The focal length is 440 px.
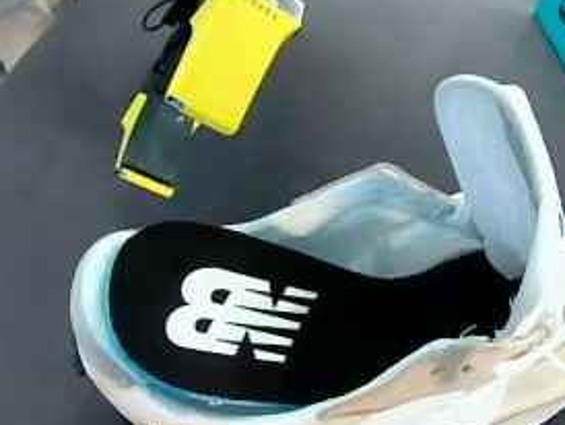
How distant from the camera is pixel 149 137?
149mm

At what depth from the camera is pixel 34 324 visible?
0.774 ft

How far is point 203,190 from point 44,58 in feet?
1.007

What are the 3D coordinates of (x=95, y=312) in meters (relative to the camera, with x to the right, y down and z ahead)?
(-0.056, 0.027, 0.117)

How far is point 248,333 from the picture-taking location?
0.457 ft

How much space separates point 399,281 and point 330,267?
1.17 inches

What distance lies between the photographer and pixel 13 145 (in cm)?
33.7

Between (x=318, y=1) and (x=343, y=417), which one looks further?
(x=318, y=1)

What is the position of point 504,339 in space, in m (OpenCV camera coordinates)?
(0.068, 0.038, 0.118)

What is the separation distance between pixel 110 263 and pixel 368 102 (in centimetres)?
28.2

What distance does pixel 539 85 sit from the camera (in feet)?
1.296

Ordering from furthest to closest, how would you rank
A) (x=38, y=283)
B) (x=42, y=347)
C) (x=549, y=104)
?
(x=549, y=104) > (x=38, y=283) > (x=42, y=347)

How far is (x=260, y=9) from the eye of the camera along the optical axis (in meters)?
0.120

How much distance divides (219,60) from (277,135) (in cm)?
21.0

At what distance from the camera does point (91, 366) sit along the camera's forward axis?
0.117 metres

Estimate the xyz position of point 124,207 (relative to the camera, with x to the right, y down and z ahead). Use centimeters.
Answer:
(-11.0, -0.7, 28.9)

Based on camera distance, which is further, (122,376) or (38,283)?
(38,283)

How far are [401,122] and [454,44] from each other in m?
0.171

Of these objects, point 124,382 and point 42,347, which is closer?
point 124,382

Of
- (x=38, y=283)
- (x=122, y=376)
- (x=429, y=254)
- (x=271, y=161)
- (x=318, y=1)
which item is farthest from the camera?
(x=318, y=1)

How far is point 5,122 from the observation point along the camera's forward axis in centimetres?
35.9

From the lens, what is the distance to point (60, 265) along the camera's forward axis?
26.2 cm

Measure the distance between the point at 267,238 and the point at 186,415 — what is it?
7.6 cm
